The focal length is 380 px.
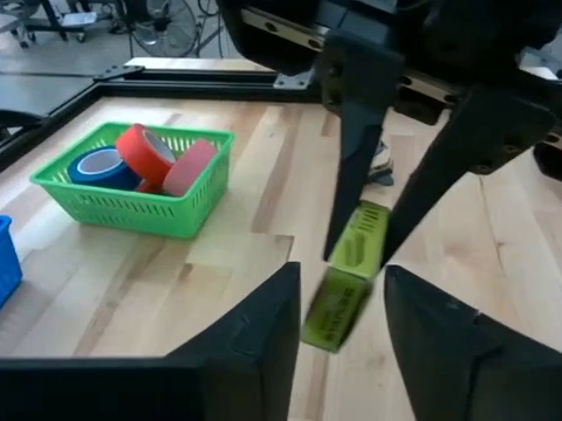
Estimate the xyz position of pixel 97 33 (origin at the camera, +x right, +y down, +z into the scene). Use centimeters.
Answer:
(-171.9, -167.2, 368.8)

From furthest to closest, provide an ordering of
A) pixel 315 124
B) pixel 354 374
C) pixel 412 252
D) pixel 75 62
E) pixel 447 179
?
pixel 75 62
pixel 315 124
pixel 412 252
pixel 354 374
pixel 447 179

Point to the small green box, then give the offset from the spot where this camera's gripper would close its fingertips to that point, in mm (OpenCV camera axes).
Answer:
[347, 271], offset (0, -3, -8)

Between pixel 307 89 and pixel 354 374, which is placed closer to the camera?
pixel 354 374

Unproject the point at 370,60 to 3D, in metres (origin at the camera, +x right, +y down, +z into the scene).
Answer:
(0.031, -0.051, 0.128)

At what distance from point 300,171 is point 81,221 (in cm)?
22.4

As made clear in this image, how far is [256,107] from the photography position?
56.0cm

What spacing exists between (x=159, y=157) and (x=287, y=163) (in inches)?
5.65

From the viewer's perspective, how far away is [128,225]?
35.7 centimetres

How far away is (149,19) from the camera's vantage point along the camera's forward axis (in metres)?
3.060

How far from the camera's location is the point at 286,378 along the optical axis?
0.082 meters

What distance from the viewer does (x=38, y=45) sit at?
351.1cm

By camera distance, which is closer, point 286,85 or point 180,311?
point 180,311

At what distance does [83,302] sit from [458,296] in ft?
0.946

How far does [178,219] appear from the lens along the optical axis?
0.330m

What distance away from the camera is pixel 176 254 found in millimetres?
337

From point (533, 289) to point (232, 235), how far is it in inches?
9.92

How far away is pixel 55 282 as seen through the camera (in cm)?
32.2
